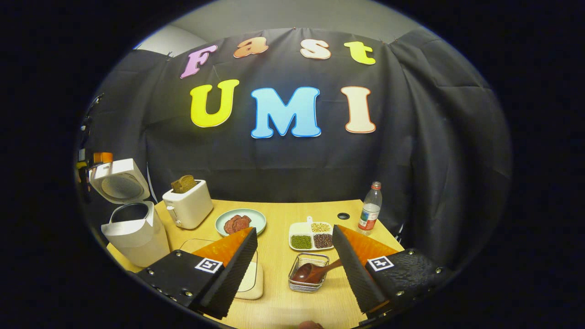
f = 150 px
Compare the point at (323, 252) with the point at (337, 186): which one is closer to the camera? Reply in plain English. -> I'd say the point at (323, 252).
What depth does the camera see the point at (346, 165) at (millimeters)? Reply in plain English. -> It's about 716 mm away.
What distance separates the point at (324, 226) from the camera (millimeters)? Reply in plain English. -> Depth: 490 mm.
Please verify whether the lens is less than 200 mm from the point at (213, 79). Answer yes or no. -> No.
